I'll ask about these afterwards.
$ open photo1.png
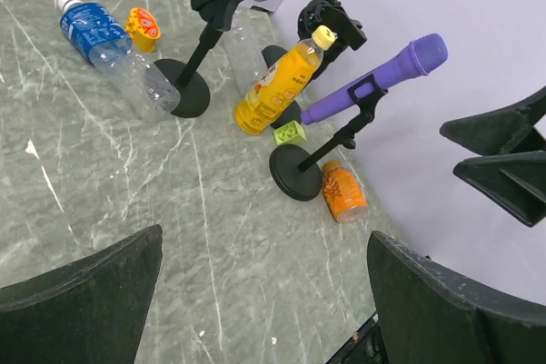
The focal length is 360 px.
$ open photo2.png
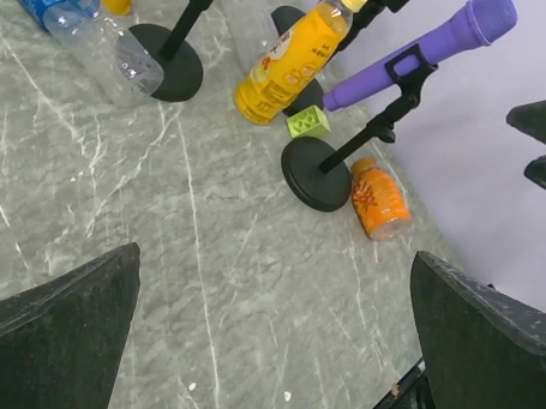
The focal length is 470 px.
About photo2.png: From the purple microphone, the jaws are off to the left as seen in the photo.
